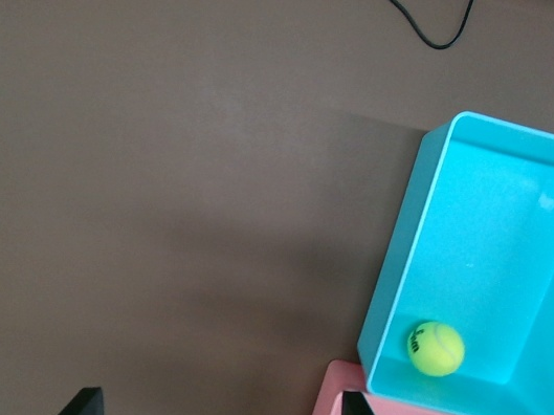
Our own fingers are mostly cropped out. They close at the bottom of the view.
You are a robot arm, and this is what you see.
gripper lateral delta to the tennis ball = right: 24 centimeters
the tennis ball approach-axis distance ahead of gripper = 32 centimeters
